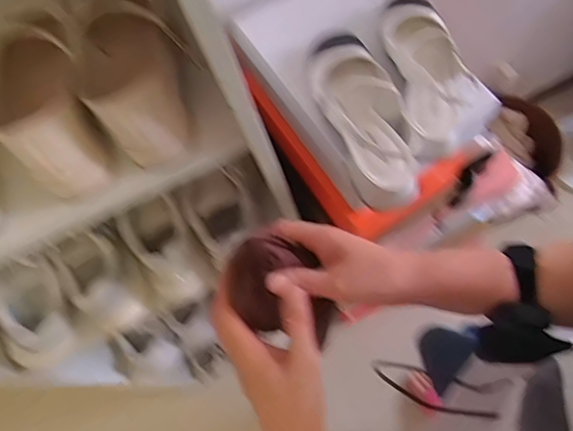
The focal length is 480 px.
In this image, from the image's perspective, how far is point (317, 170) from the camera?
64.4 centimetres

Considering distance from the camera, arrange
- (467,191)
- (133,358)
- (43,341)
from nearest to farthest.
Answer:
(43,341), (467,191), (133,358)

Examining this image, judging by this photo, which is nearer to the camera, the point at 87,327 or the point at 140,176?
the point at 140,176

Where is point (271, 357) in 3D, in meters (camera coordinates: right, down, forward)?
(-0.009, 0.106, 0.382)

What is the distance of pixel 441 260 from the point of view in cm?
38.7

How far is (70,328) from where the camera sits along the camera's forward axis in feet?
2.223

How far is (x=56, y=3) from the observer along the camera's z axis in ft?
1.574

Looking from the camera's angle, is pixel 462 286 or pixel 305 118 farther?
pixel 305 118

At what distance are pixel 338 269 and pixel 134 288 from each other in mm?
414

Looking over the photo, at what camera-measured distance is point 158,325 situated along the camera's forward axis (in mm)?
950

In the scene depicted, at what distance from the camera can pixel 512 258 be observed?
1.260 ft

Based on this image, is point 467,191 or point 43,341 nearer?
point 43,341

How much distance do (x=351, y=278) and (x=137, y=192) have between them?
0.203m

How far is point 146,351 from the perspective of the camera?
96.4cm

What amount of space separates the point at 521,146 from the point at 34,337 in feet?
4.456

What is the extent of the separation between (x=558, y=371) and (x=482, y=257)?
0.389 ft

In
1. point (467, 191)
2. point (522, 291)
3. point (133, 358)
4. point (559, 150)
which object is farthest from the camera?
point (559, 150)

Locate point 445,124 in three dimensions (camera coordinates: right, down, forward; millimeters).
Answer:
(173, -99, 497)

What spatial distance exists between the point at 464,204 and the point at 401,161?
0.427 meters

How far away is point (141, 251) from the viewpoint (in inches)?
25.94

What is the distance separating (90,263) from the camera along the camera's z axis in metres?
0.684

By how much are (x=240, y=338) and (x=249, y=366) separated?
21 mm

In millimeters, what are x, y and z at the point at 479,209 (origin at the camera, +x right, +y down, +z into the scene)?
(401, -12, 961)
